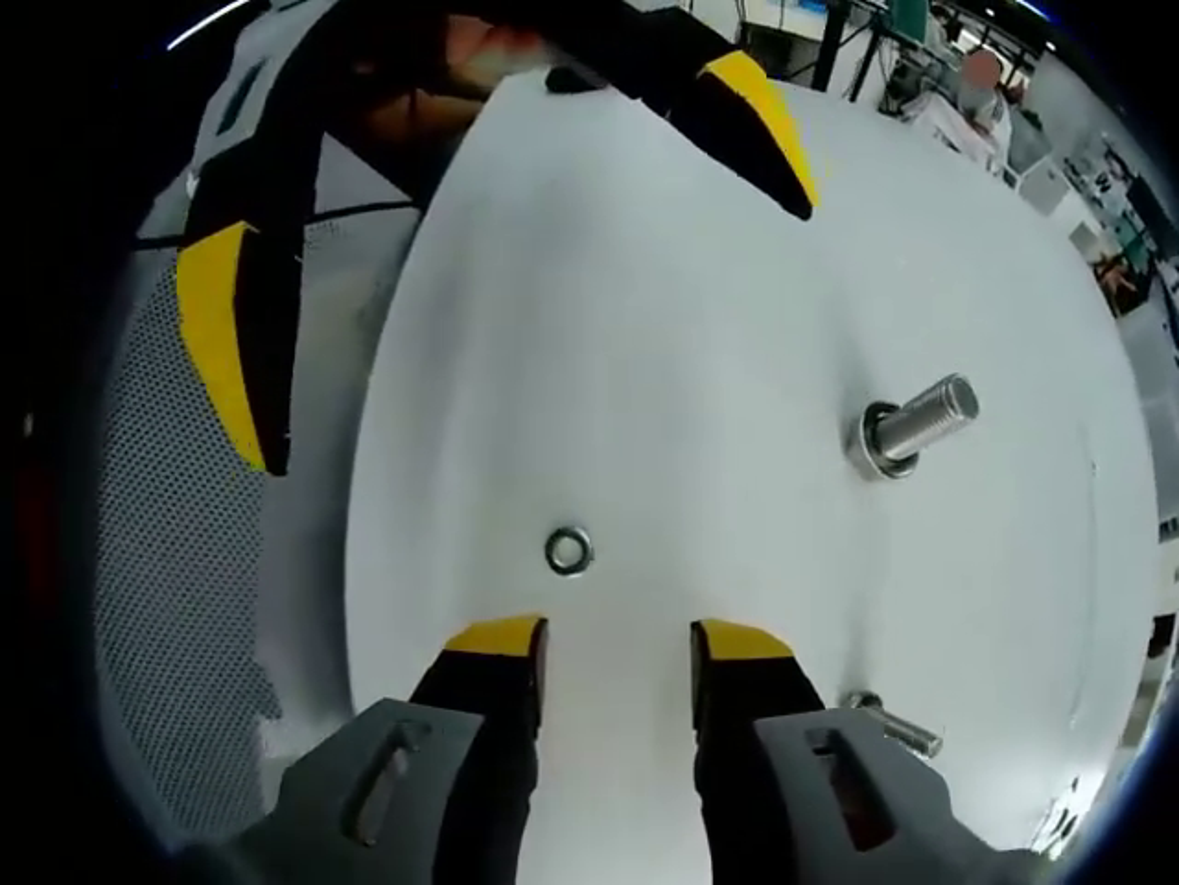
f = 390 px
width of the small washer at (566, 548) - 2 cm
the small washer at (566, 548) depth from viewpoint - 15 cm
